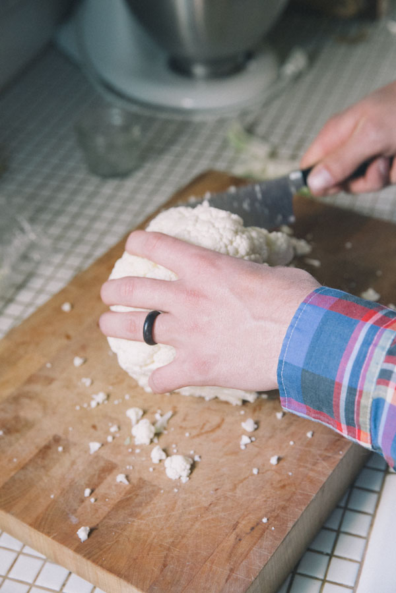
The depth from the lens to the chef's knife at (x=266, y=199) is 99 cm.
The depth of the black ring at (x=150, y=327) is 81 cm.
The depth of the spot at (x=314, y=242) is 104 cm.
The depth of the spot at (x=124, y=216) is 121 cm.
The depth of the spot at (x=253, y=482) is 83 cm.
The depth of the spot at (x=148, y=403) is 90 cm.
